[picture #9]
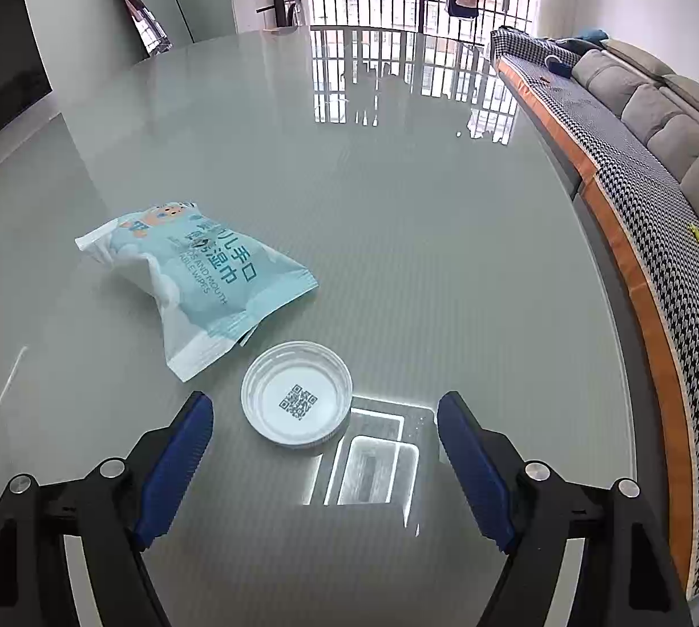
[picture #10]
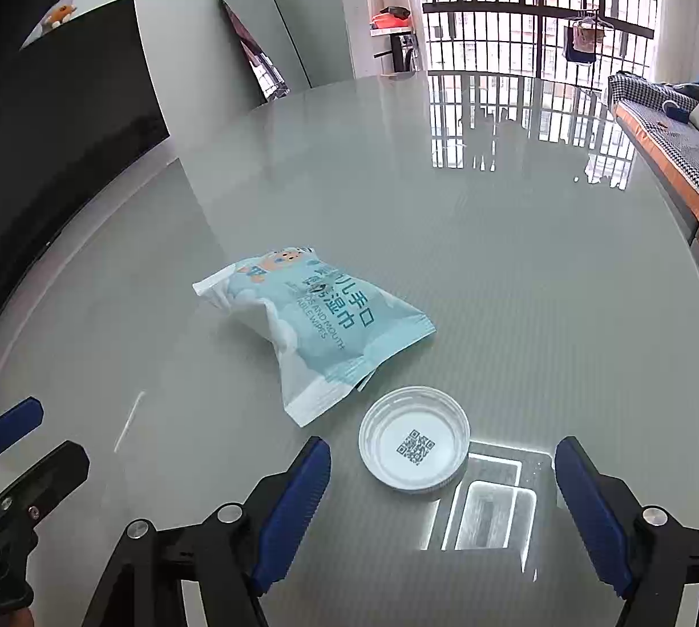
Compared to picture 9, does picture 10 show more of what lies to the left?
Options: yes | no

yes

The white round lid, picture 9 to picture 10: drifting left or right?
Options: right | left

right

